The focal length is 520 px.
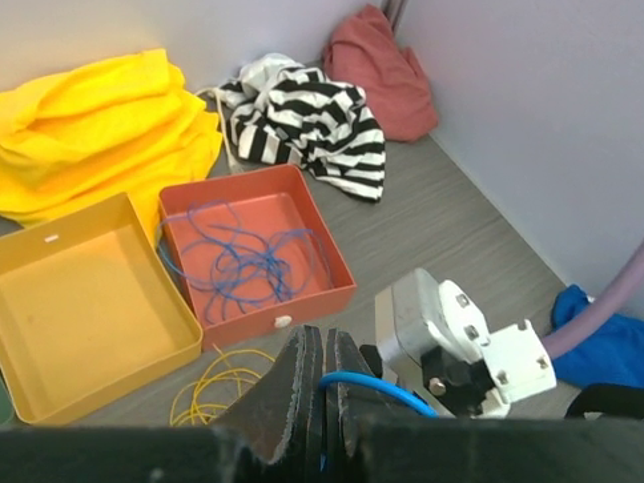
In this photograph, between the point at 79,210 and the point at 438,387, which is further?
the point at 79,210

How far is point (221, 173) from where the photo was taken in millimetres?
736

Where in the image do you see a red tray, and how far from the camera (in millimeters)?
(330, 302), 617 millimeters

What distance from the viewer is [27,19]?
57.9 centimetres

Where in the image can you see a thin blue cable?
(366, 381)

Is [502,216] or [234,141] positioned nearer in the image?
[234,141]

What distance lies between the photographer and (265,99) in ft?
2.48

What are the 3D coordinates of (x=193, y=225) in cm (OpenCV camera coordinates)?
(-16.4, -2.0, 67.7)

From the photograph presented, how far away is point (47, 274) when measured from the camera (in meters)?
0.60

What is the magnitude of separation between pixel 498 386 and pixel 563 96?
24.93 inches

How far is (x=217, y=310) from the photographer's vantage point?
0.62 metres

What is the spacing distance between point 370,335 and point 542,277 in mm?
290

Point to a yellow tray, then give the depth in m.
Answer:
(79, 297), 0.590 m

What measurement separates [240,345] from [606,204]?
521 millimetres

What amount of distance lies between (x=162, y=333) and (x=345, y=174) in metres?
0.34

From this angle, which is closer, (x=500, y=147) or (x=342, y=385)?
(x=342, y=385)

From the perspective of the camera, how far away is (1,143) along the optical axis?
55.2 cm

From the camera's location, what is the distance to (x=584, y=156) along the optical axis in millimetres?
705

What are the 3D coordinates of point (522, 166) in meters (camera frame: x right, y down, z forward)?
(0.306, -0.113, 0.797)

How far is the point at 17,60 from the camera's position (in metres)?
0.61
